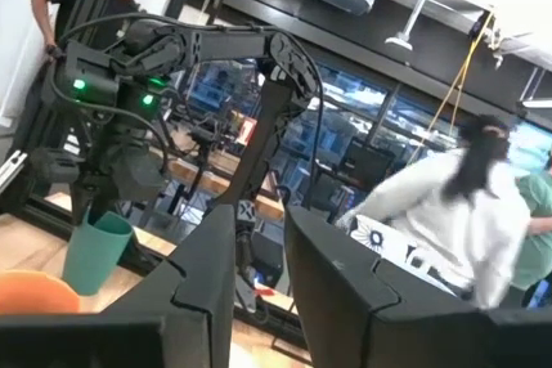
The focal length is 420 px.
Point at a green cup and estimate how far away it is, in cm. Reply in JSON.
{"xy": [98, 241], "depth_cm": 54.2}
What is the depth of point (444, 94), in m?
4.349
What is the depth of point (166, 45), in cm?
47.3
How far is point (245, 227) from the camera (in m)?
0.669
